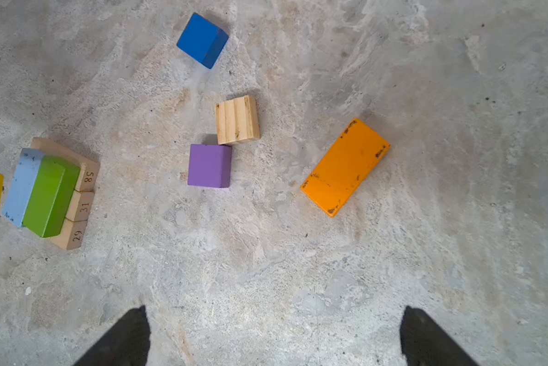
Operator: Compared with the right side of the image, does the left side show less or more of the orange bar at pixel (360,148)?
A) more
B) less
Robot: B) less
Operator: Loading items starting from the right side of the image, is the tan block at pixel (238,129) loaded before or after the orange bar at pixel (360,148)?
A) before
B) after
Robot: B) after
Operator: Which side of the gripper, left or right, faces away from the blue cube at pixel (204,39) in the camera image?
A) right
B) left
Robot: A) right
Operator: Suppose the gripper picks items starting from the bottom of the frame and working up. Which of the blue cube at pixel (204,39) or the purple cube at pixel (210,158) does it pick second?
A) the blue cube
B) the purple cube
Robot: A) the blue cube
